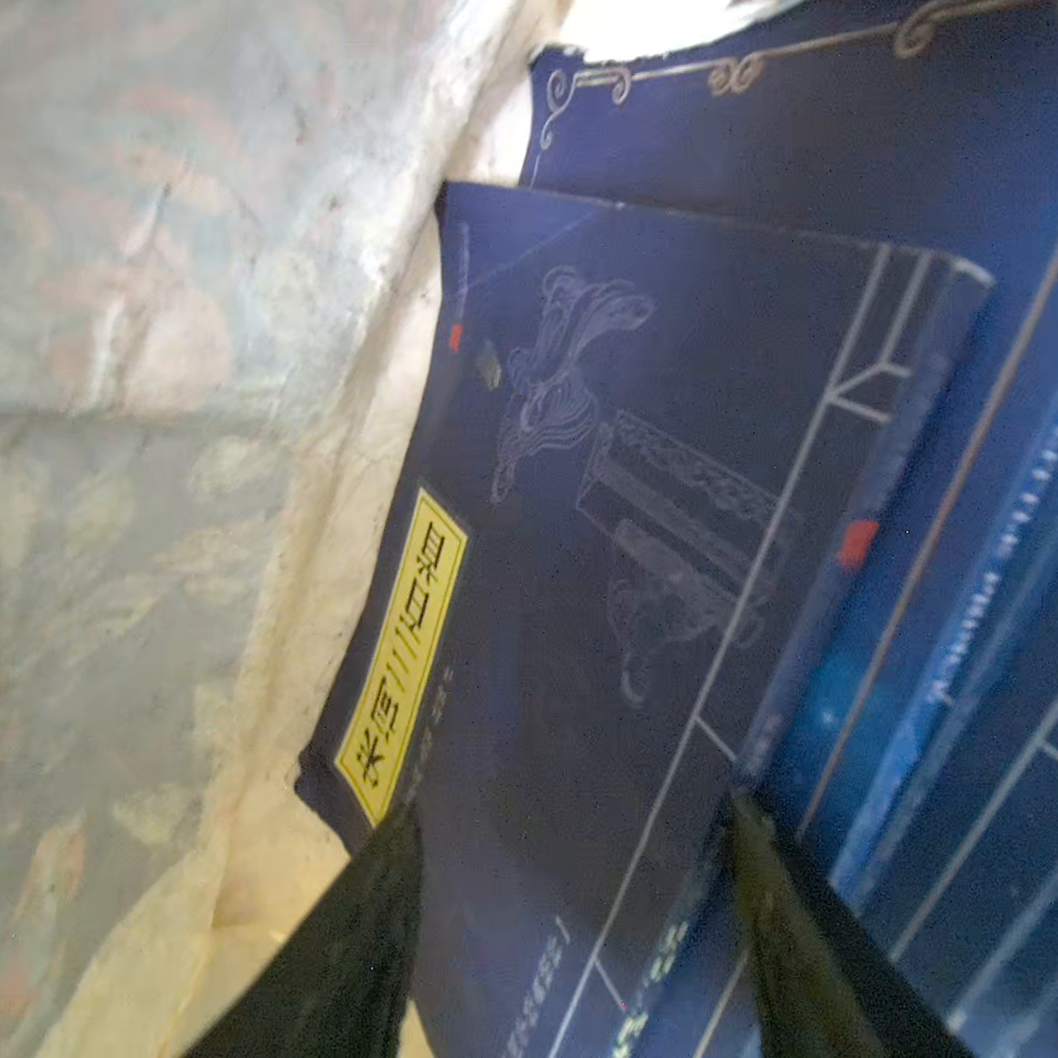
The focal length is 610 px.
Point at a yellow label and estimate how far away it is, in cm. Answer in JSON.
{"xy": [380, 732], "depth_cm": 17.6}
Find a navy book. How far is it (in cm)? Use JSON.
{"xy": [687, 382], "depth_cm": 10.7}
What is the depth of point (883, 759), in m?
0.08
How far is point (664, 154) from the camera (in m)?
0.13
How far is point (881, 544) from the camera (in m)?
0.09
